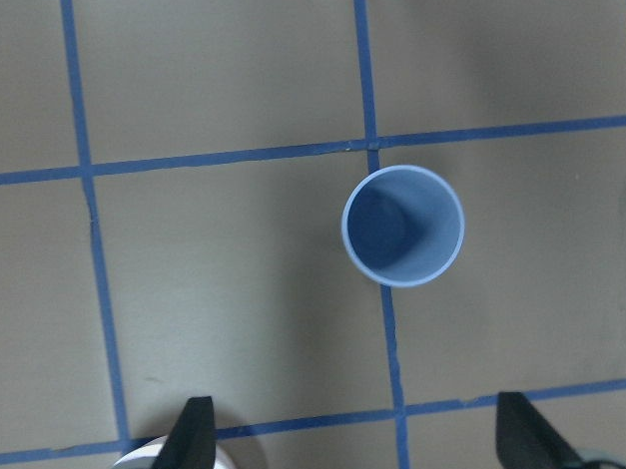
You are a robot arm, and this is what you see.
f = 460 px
### Looking at this photo, what's the depth of the surface at (579, 114)? Answer in cm. Reply in plain English.
Judging by eye, the surface at (579, 114) is 41.3 centimeters from the camera.

### What is the depth value of the surface at (497, 172)? Answer in cm. Reply in plain English.
The picture puts the surface at (497, 172) at a depth of 41.3 centimeters.

### Let me know the depth of the surface at (314, 124). Answer in cm. Reply in plain English.
Measured from the camera, the surface at (314, 124) is 40.9 centimeters away.

### how far away is the surface at (119, 25) from the camera in this shot
Answer in cm. Reply in plain English.
In this image, the depth of the surface at (119, 25) is roughly 40.2 centimeters.

### What's the range from the camera to the surface at (475, 450)? Answer in cm. Reply in plain English.
The camera is separated from the surface at (475, 450) by 42.0 centimeters.

